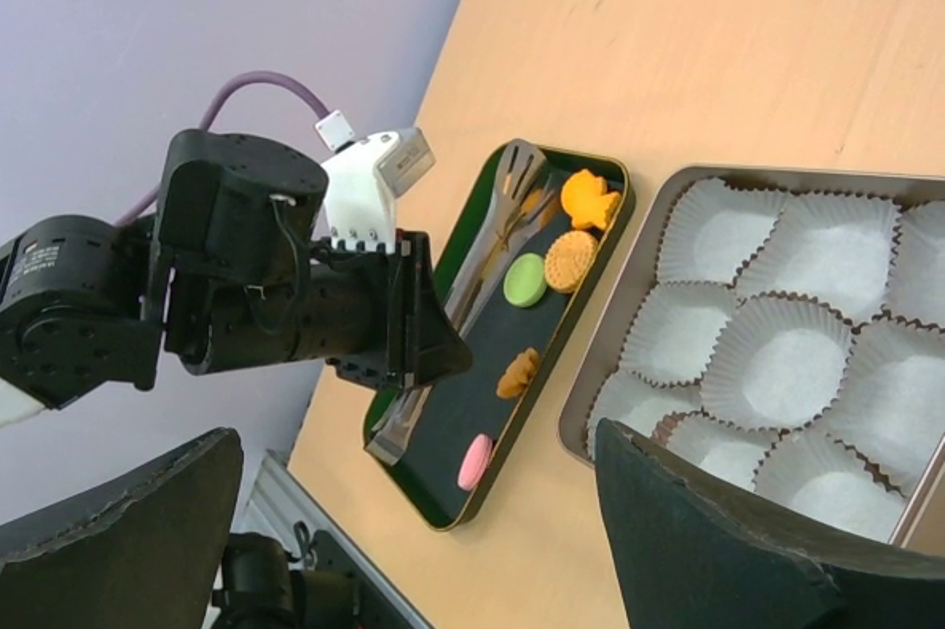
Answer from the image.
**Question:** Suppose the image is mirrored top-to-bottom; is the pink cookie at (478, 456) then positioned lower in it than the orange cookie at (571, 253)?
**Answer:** No

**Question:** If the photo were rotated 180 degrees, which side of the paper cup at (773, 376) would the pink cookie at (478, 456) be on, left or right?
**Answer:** Right

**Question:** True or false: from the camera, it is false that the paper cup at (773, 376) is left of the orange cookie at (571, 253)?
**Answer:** True

